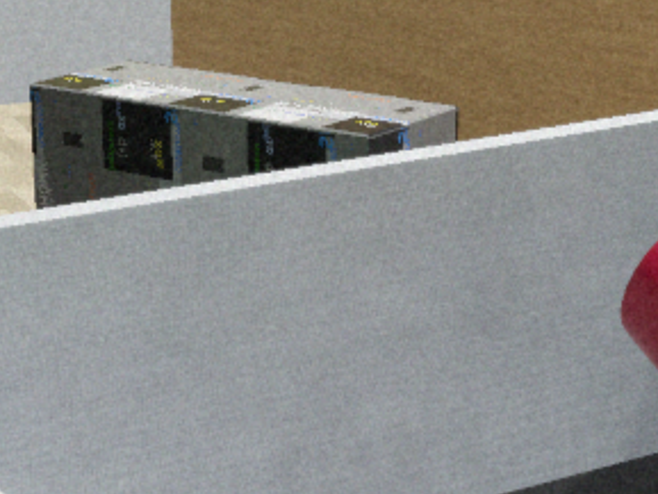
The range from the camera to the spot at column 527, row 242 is 63.2 cm.
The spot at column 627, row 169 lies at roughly 65.0 cm from the camera.
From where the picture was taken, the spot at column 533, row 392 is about 65.1 cm away.
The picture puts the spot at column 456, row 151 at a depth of 60.7 cm.
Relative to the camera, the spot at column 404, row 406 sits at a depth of 61.8 cm.
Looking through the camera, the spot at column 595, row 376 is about 66.6 cm away.
